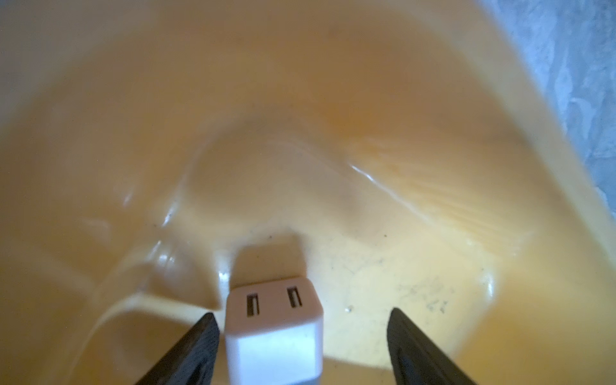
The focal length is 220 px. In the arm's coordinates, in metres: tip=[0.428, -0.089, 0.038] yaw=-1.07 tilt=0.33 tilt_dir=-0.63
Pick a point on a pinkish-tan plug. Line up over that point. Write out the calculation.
Pinkish-tan plug: at (273, 333)
Spot straight below the gripper: (303, 317)
Offset right in the image ≈ -0.015 m
Offset up in the image ≈ 0.007 m (as if seen from straight overhead; perspective puts the point's pixel below the landing spot)
Image right, in the arm's axes = (cos(yaw), sin(yaw)) = (cos(-1.07), sin(-1.07)) = (0.480, -0.877)
Image up, in the arm's axes = (-sin(yaw), cos(yaw)) = (0.877, 0.480)
Move = offset right * image right + offset up * image up = -0.015 * (0.480, -0.877) + 0.007 * (0.877, 0.480) = (-0.001, 0.017) m
Goal = tip + move = (0.428, -0.089) + (-0.001, 0.017) = (0.427, -0.072) m
Length of the move = sqrt((-0.001)^2 + 0.017^2) = 0.017 m
Lined up already (within 0.02 m)? 0.017 < 0.02, so yes
